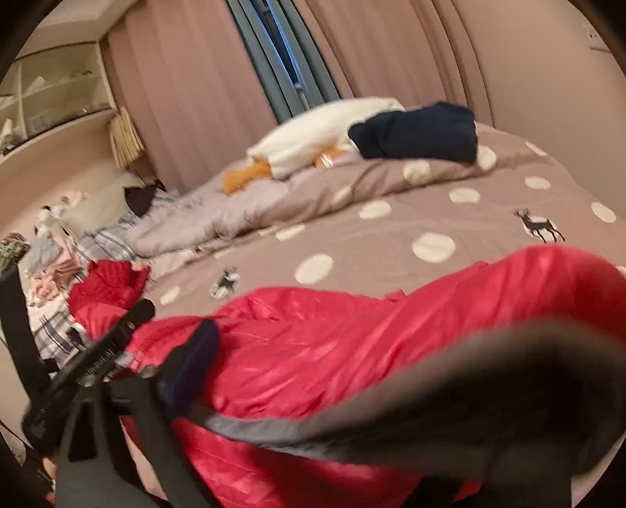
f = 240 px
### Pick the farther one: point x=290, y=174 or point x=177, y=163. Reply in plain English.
Measured from the camera, the farther of point x=290, y=174 and point x=177, y=163 is point x=177, y=163.

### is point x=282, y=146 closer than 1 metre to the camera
yes

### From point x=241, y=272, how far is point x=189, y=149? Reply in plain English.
The distance from point x=241, y=272 to point x=189, y=149 is 1.310 metres.

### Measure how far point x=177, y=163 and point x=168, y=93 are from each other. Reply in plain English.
The segment joining point x=177, y=163 and point x=168, y=93 has a length of 0.515 metres.

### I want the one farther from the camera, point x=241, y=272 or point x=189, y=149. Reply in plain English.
From the camera's viewpoint, the farther of point x=241, y=272 and point x=189, y=149 is point x=189, y=149.

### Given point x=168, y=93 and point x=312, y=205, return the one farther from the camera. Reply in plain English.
Given point x=168, y=93 and point x=312, y=205, the farther one from the lens is point x=168, y=93.

